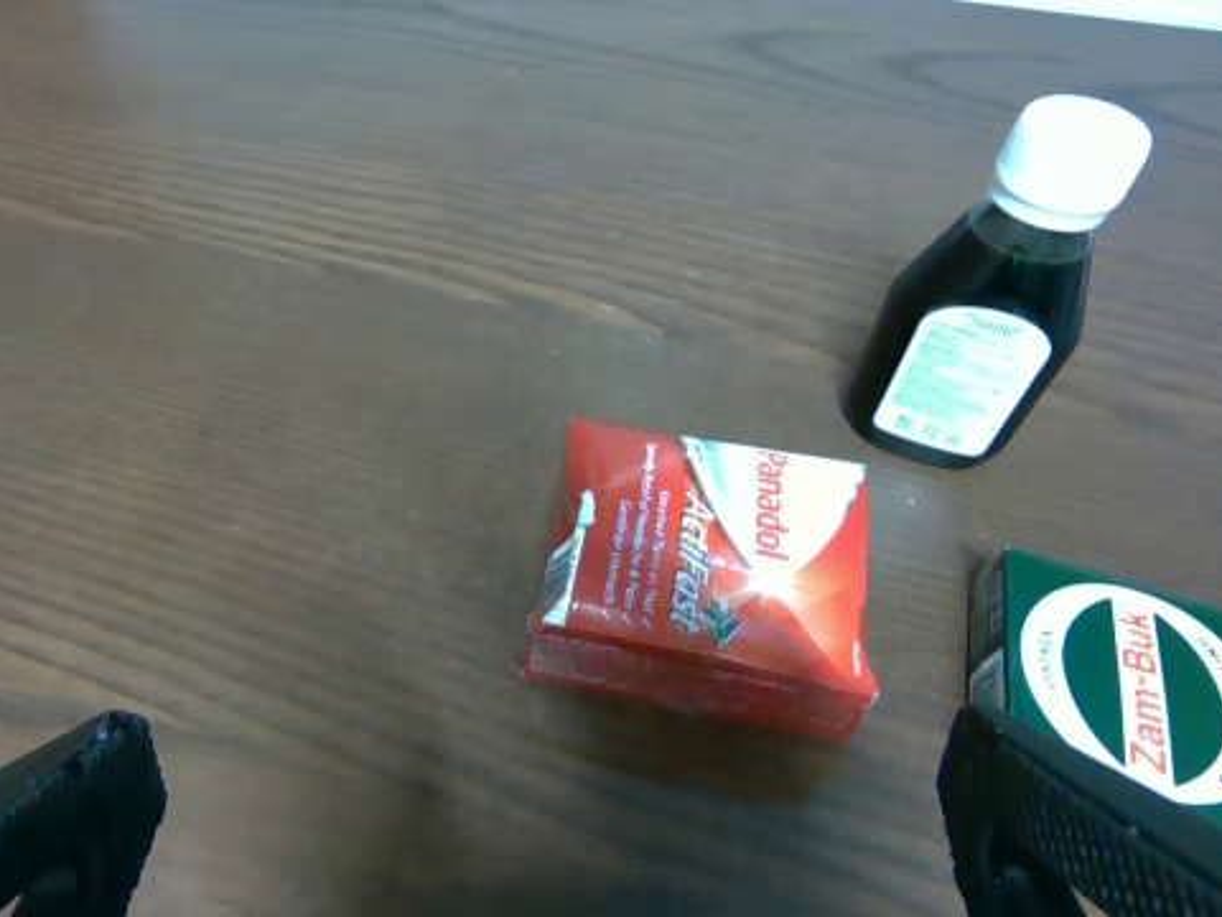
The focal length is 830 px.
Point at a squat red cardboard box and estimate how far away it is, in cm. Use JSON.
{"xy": [709, 587], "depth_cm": 20.5}
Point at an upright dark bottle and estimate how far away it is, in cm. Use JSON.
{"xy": [989, 304], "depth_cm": 22.3}
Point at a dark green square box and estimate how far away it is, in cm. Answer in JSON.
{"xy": [1136, 694], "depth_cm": 19.5}
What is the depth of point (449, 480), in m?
0.266
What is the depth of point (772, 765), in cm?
21.0
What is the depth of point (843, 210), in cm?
36.0
